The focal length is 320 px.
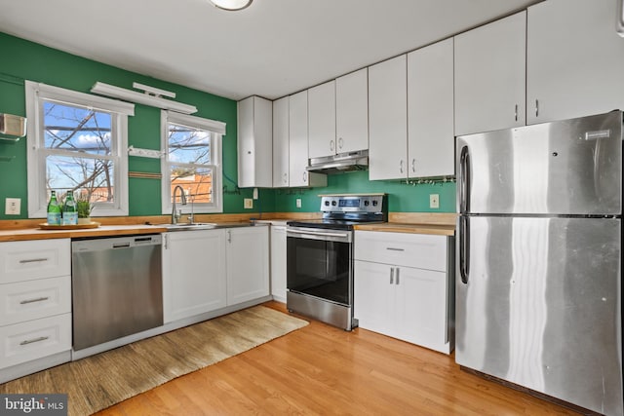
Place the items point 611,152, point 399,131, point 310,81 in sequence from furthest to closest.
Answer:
point 310,81 > point 399,131 > point 611,152

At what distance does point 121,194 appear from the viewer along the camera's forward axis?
3.01 metres

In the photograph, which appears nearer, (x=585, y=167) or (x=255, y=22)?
(x=585, y=167)

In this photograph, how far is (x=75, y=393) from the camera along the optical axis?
1896mm

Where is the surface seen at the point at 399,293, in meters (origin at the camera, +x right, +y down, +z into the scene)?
(0.69, 0.68, 2.54)

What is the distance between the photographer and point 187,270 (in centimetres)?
292

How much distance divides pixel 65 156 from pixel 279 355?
7.97 ft

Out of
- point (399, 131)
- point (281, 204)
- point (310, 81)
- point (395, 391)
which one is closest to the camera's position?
point (395, 391)

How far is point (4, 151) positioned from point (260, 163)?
7.32ft

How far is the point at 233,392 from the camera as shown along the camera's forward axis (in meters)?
1.92

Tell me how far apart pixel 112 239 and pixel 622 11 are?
3.35m

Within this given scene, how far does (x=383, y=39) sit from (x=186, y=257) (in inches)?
98.3

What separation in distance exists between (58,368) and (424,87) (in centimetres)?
340

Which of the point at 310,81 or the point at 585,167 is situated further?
the point at 310,81

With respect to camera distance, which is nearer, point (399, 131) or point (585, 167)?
point (585, 167)

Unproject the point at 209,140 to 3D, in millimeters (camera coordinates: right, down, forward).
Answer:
(-1216, -795, 3811)

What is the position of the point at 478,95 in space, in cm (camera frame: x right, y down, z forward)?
(123, -83, 238)

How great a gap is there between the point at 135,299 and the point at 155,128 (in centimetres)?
169

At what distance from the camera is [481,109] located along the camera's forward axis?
2371mm

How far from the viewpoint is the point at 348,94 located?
321 centimetres

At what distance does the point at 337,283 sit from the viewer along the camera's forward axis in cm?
288

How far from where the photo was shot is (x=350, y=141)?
3217 millimetres

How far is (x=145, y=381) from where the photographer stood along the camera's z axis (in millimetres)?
2021
